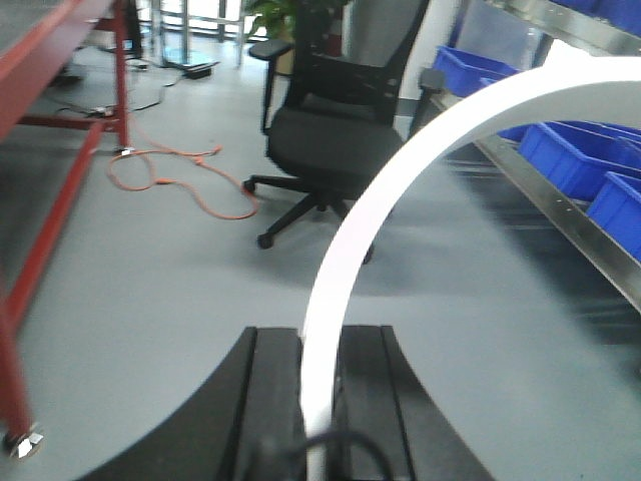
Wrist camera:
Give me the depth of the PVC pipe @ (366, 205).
0.4 ft.
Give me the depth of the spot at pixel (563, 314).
5.8 ft.
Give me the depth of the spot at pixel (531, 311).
5.8 ft.
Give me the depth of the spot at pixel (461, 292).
5.8 ft.
